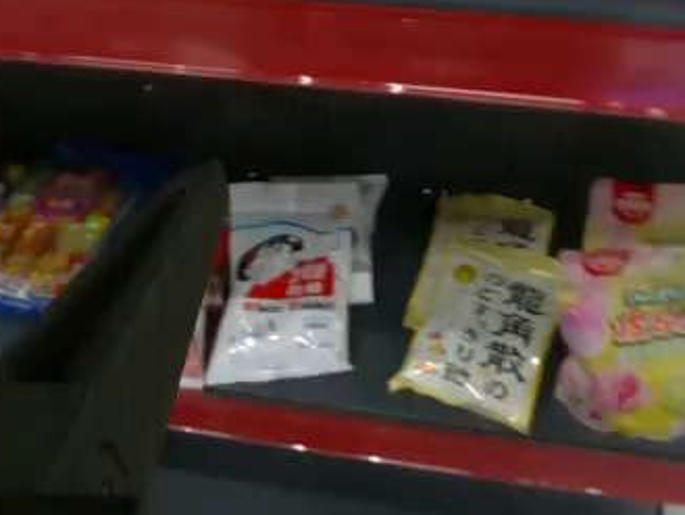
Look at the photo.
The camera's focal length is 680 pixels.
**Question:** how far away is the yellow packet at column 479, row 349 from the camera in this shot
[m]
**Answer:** 0.649 m.

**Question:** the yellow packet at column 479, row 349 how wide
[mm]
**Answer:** 123 mm.

